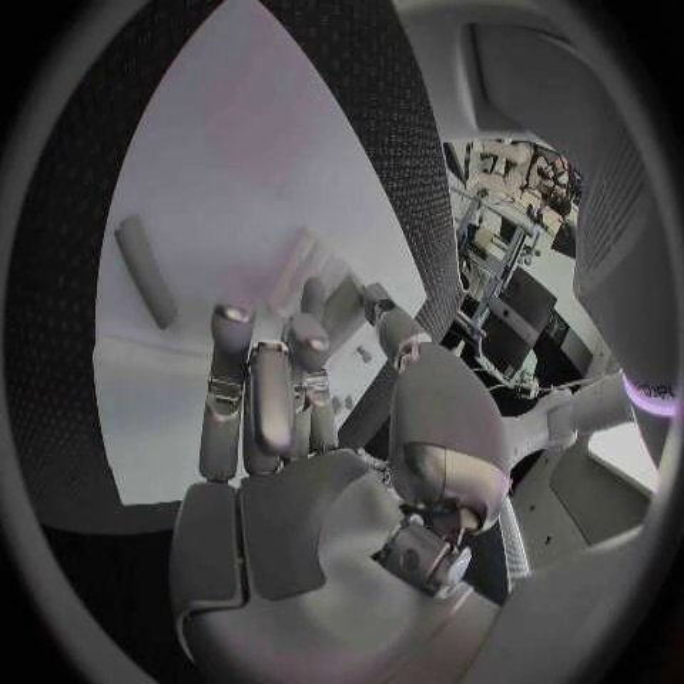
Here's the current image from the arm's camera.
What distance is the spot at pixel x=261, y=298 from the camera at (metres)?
Approximately 0.129 metres.
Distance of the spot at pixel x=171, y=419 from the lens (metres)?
Estimated at 0.120 metres.
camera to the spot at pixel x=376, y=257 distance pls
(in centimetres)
The spot at pixel x=376, y=257 sits about 18.4 centimetres away.
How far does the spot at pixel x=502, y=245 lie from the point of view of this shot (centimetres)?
About 100.5 centimetres from the camera.
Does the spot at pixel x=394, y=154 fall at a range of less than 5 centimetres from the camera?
nope
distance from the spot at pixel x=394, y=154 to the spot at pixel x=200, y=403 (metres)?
roughly 0.236 metres
